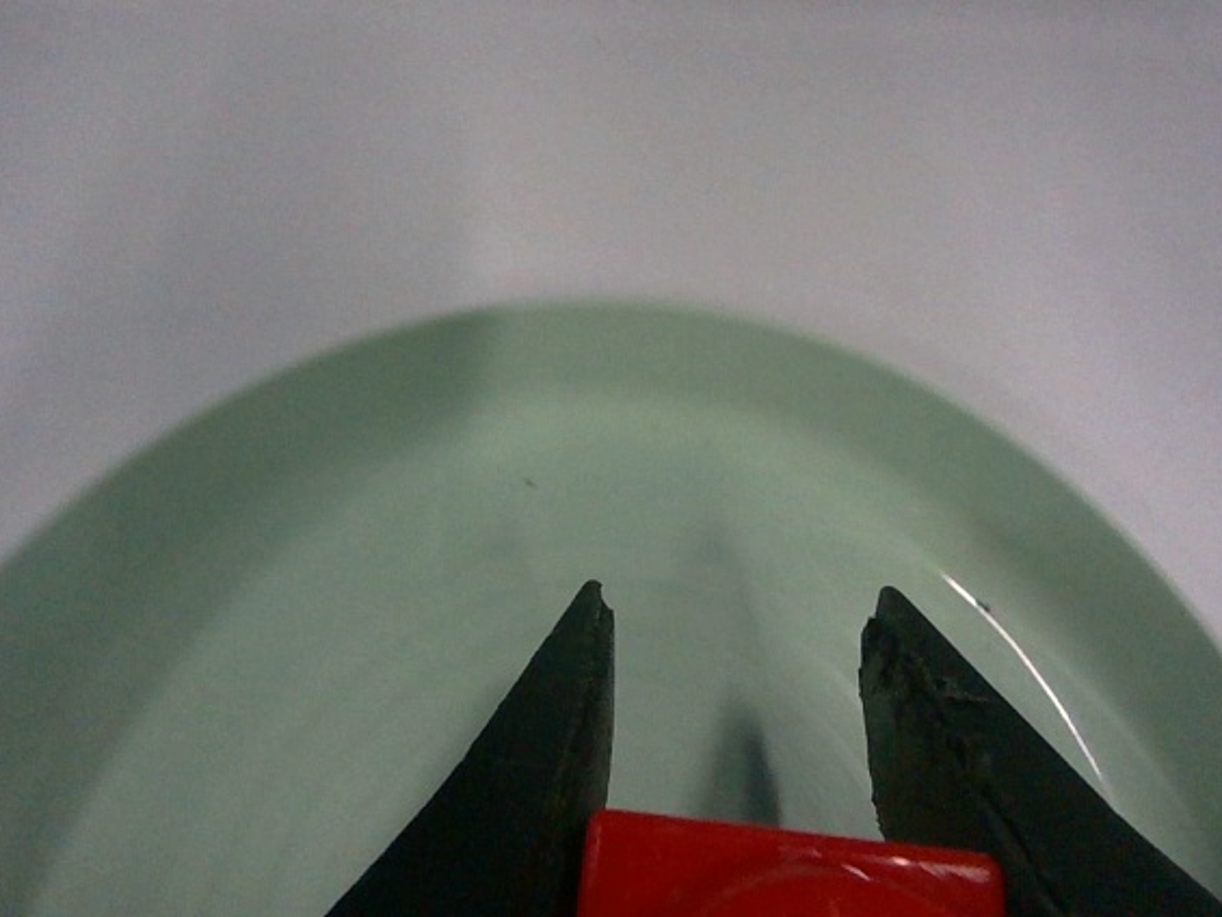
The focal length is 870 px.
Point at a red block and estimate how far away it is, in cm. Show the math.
Location: (788, 879)
Opposite edges: (582, 862), (993, 862)
Size in pixels = 993 - 582 = 411 px
True size ≈ 3.2 cm
Distance from the camera = focal length · true size / size in pixels = 870 · 3.2 / 411 = 6.8 cm
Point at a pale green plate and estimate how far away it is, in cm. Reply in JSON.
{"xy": [277, 591], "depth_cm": 12.3}
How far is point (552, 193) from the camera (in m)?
0.180
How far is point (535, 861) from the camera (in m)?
0.063
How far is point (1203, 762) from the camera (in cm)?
11.7
